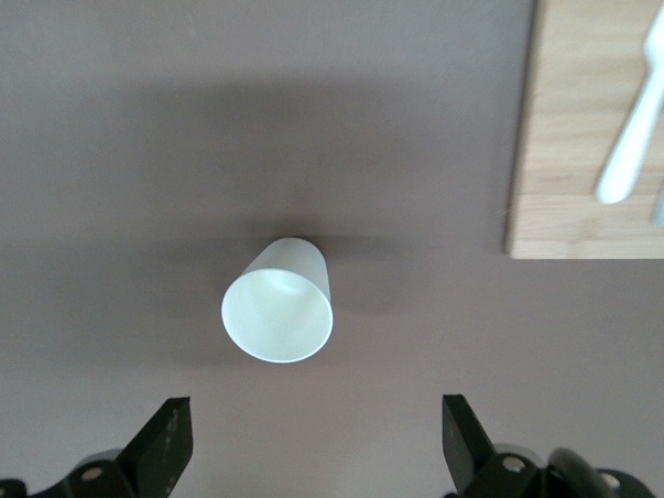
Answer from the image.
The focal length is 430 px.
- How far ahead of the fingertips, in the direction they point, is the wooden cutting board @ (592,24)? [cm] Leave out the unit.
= 13.6
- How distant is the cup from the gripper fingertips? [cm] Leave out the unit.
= 19.8
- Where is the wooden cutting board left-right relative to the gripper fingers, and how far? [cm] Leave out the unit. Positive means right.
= +17.5
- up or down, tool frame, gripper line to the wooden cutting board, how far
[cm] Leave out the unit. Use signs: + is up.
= +19.2
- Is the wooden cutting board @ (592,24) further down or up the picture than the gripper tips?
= up
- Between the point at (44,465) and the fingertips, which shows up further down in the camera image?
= the point at (44,465)
